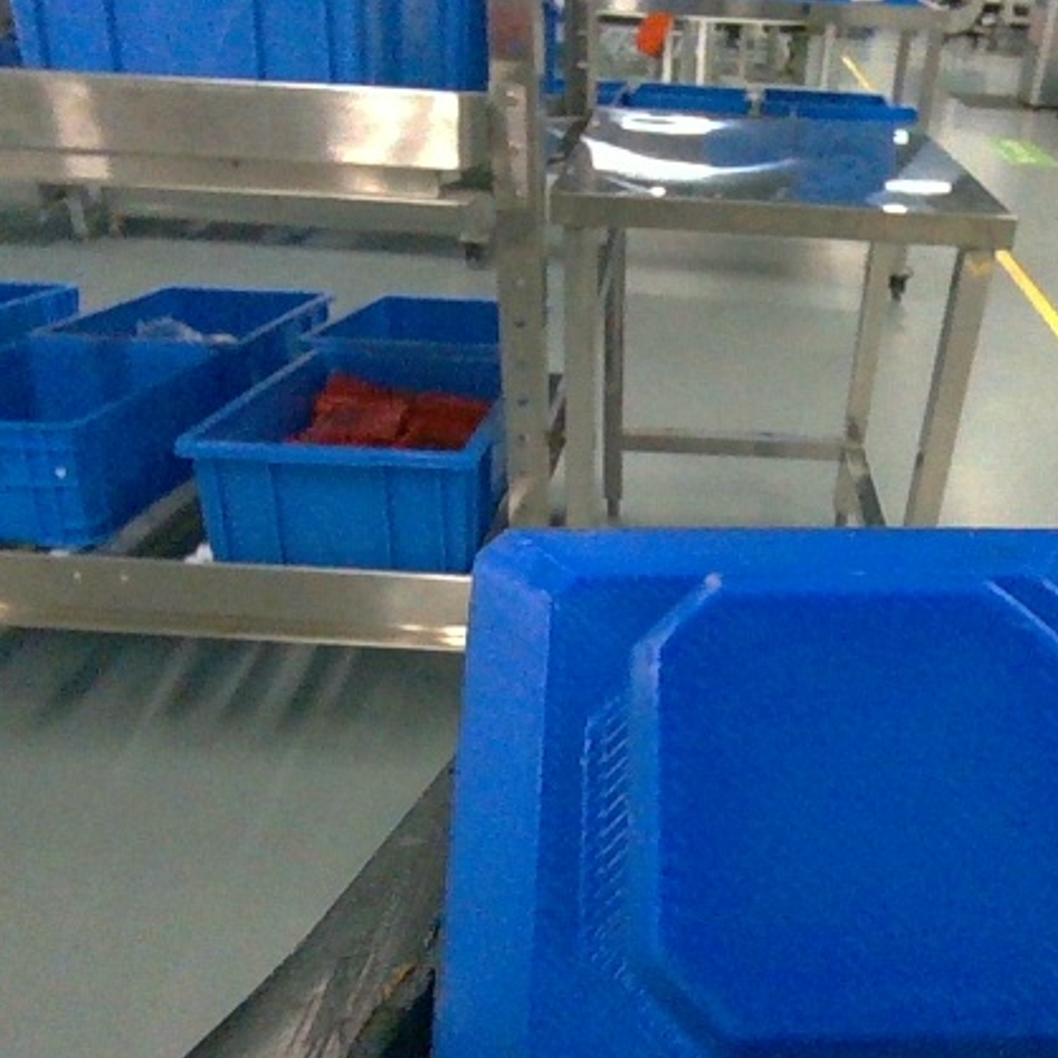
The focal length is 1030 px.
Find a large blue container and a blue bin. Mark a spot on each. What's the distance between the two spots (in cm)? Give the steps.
Large blue container: at (806, 833), depth ≈ 6.4 cm
Blue bin: at (380, 510), depth ≈ 122.0 cm
Gap across the image ≈ 36.8 cm
Depth gap = 122.0 − 6.4 = 115.6 cm
Total distance = √(gap across the image² + depth gap²) = √(36.8² + 115.6²) = 121.3 cm
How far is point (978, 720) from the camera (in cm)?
6.6
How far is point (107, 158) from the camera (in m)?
0.962
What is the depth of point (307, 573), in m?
1.225
